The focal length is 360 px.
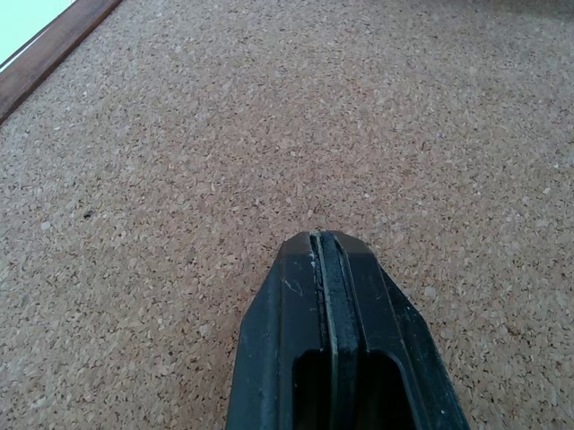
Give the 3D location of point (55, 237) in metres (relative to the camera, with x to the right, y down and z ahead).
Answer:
(-0.073, 0.007, 0.110)

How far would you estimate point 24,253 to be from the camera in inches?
4.25

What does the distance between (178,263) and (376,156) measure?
75mm

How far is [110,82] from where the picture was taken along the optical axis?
0.479ft

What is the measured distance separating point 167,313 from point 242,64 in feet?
0.35

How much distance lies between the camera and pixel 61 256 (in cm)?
10.7

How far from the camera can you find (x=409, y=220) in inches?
4.34

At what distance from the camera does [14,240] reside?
11.0 centimetres

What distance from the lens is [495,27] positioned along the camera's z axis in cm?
15.8

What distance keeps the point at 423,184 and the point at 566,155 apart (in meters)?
0.05

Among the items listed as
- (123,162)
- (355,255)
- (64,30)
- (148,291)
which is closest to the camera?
(355,255)

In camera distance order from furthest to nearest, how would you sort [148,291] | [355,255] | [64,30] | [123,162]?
[64,30]
[123,162]
[148,291]
[355,255]

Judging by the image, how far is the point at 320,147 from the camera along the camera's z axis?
12.6cm

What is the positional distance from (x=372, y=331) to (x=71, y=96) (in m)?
0.15

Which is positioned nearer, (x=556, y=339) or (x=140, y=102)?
(x=556, y=339)

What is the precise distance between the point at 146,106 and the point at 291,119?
0.190ft

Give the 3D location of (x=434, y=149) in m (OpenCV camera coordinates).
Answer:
(0.052, -0.024, 0.124)

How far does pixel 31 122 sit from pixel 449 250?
0.16m

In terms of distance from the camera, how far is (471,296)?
99 millimetres

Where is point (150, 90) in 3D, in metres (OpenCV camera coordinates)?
(-0.056, -0.052, 0.143)

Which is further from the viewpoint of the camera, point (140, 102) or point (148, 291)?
point (140, 102)

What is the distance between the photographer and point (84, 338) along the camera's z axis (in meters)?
0.09

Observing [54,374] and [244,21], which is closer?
[54,374]
